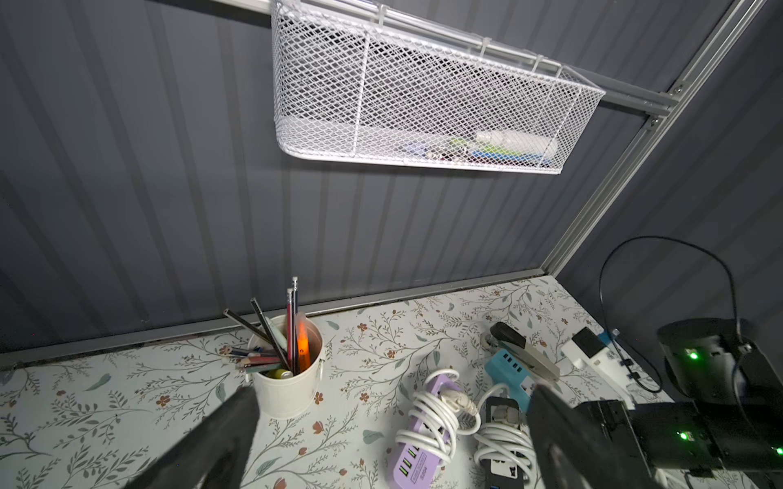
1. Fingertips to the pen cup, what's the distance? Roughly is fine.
~33 cm
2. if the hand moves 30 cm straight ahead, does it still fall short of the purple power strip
no
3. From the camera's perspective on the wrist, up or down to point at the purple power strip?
down
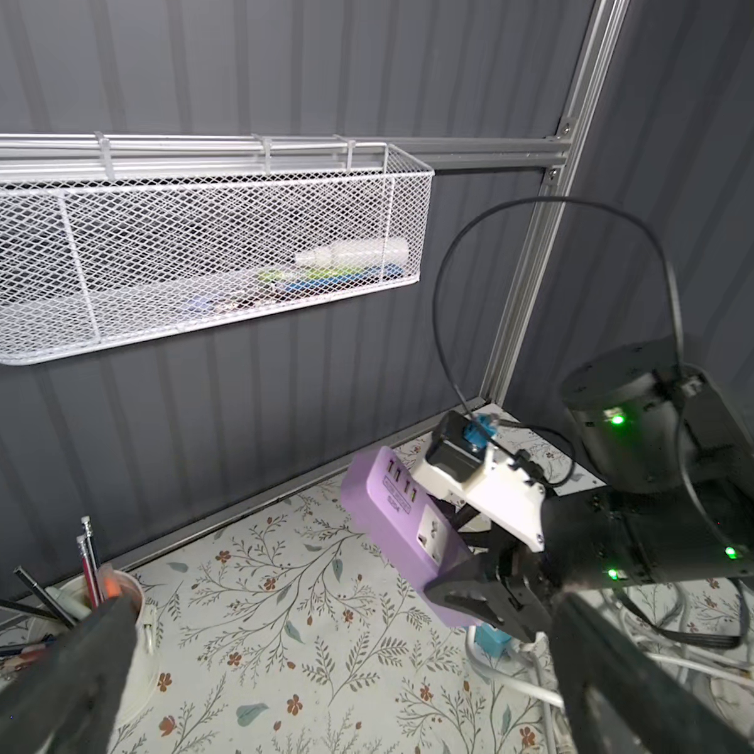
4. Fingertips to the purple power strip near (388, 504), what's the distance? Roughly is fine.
~23 cm
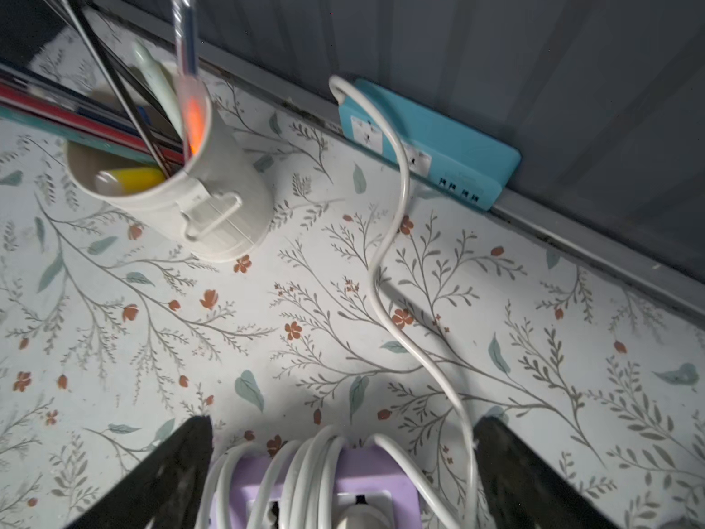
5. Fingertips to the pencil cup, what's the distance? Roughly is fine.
~15 cm
